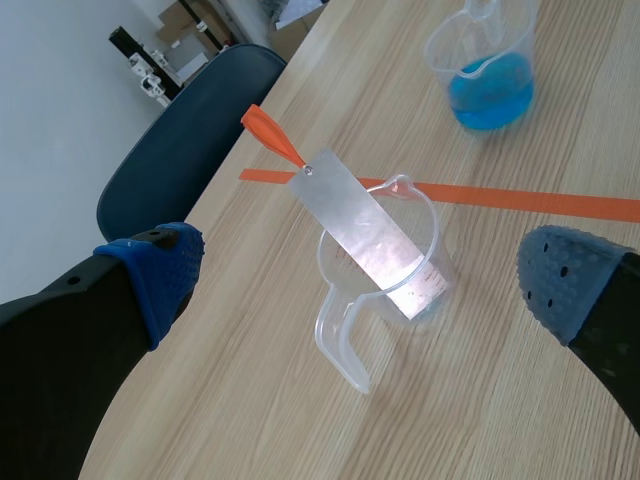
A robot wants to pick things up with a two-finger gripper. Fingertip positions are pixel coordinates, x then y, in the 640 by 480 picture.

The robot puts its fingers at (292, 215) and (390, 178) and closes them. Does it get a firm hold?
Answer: Yes

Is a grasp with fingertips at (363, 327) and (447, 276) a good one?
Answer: No

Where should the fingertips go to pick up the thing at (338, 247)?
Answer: [[303, 234], [383, 179]]

